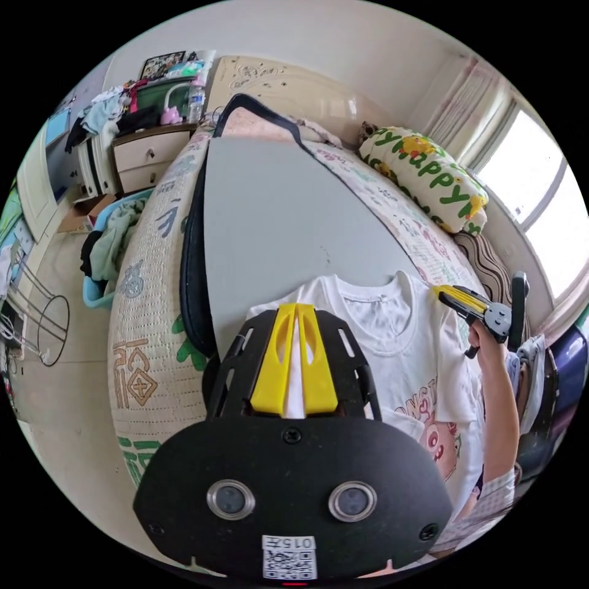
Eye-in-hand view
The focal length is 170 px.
**Question:** How far into the scene is the surface at (280, 151), counting from the camera?
[A] 59.9 cm
[B] 104.8 cm
**Answer:** A

**Question:** Which has the larger distance to the camera, the surface at (337, 421) or the surface at (288, 195)?
[A] the surface at (288, 195)
[B] the surface at (337, 421)
**Answer:** A

**Question:** Camera-to-surface at (310, 173) range?
[A] 113.1 cm
[B] 52.1 cm
**Answer:** B

**Question:** Farther one, the surface at (370, 262) or the surface at (261, 379)?
[A] the surface at (261, 379)
[B] the surface at (370, 262)
**Answer:** B

